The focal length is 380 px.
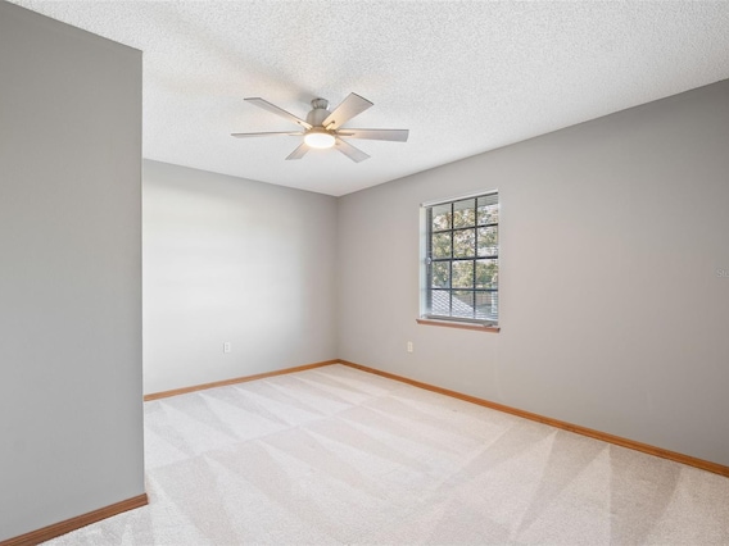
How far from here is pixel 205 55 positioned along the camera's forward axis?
2082 millimetres

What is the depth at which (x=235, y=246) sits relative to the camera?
4558mm

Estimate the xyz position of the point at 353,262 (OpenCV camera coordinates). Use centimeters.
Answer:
(-16, -15, 533)

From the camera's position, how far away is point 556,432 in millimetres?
3128

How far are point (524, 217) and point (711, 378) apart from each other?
172 cm

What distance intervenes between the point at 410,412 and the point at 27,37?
3.62m

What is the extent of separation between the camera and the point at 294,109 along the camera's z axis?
2.74 meters

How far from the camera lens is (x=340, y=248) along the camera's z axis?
18.2 ft

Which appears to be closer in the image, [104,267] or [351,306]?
[104,267]

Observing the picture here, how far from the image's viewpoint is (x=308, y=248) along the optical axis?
529cm

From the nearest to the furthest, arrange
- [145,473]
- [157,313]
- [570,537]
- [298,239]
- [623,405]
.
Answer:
[570,537] → [145,473] → [623,405] → [157,313] → [298,239]

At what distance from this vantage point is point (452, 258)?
168 inches

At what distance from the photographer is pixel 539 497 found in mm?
2190

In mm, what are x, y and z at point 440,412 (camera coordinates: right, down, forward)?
(702, 1291, 3573)

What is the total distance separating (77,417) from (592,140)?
3.87m

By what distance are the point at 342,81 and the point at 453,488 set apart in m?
2.54

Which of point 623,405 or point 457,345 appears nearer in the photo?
point 623,405

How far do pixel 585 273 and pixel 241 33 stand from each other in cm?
293

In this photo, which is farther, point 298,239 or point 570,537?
point 298,239

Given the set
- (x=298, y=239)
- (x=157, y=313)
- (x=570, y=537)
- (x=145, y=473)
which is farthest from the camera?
(x=298, y=239)

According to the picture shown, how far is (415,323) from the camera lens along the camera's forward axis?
4496mm

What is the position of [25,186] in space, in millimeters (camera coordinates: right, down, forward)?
(-1593, -406, 1739)

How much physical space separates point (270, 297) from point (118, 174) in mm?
2998
